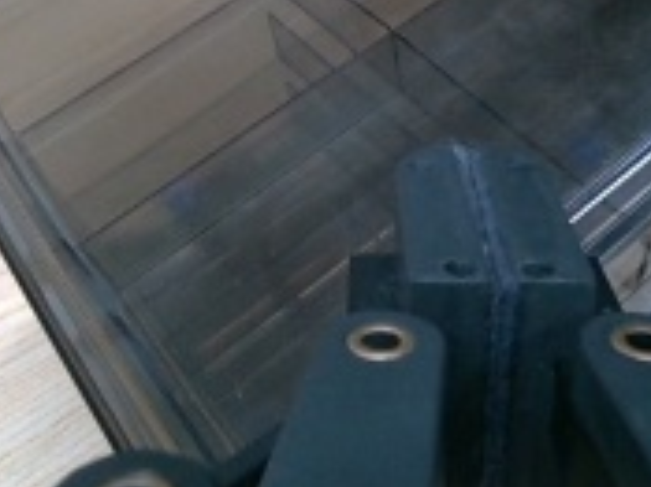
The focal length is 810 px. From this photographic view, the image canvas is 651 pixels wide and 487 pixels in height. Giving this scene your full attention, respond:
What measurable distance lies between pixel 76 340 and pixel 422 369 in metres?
0.07

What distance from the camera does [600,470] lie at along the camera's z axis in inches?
2.71

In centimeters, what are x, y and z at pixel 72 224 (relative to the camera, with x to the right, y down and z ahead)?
(-4.0, -0.3, 13.3)

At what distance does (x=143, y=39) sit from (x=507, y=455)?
0.14m

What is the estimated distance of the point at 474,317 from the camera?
0.261 ft

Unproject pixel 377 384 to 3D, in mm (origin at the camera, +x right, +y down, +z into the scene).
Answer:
(4, 11, 68)

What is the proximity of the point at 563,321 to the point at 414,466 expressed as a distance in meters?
0.03

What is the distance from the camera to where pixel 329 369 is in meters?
0.07

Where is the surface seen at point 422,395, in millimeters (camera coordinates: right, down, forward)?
(8, 12, 66)

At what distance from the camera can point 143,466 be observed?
63mm

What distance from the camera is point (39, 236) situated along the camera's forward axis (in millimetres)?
131

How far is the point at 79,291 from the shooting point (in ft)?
0.41

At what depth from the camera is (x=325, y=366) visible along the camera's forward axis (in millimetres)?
70

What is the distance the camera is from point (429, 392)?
6.6 centimetres

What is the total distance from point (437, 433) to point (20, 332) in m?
0.21

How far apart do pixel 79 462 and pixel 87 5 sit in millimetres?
119

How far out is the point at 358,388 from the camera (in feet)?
0.22
